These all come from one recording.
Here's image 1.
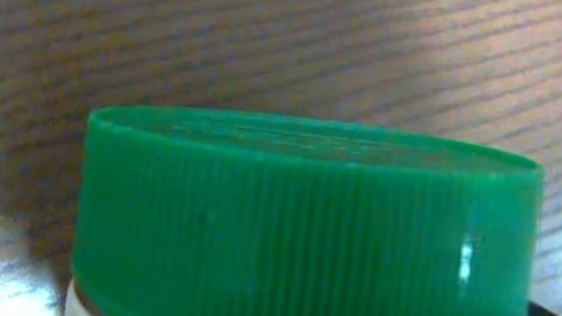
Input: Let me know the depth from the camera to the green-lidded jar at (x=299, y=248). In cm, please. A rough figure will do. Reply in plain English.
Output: It's about 6 cm away.
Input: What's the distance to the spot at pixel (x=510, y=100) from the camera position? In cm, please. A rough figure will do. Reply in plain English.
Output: It's roughly 14 cm from the lens.
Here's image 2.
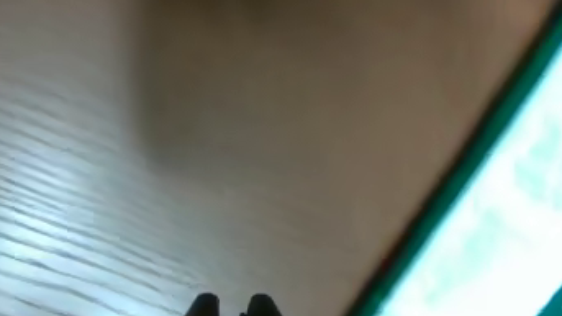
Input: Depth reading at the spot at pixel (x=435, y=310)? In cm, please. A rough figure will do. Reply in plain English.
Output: 19 cm or so.
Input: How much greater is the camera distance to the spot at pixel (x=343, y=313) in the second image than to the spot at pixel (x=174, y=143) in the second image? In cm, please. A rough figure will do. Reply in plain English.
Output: About 3 cm.
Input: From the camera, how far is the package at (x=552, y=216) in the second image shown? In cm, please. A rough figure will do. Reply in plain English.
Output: It's 18 cm away.
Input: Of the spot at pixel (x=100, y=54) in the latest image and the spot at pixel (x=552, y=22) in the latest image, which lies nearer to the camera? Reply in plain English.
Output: the spot at pixel (x=100, y=54) in the latest image
